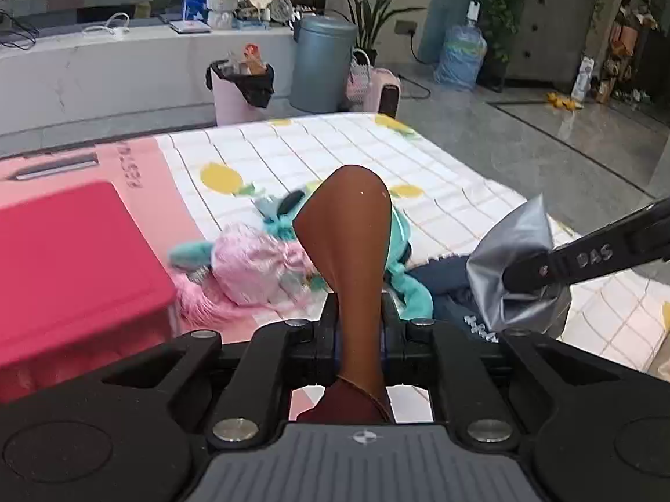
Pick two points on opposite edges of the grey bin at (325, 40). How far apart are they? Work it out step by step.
True size: about 22.1 cm
Edge pixels: (295, 61), (349, 69)
Size in the image = sqrt((349 - 295)^2 + (69 - 61)^2) = 55 px
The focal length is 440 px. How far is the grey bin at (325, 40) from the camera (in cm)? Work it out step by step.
Depth = focal length * true size / size in the image = 440 * 22.1 / 55 = 176.8 cm
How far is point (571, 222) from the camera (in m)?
1.421
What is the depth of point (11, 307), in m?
0.132
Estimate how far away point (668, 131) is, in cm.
344.2
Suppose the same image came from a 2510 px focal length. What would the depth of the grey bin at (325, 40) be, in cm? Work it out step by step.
Depth = focal length * true size / size in the image = 2510 * 22.1 / 55 = 1008.6 cm
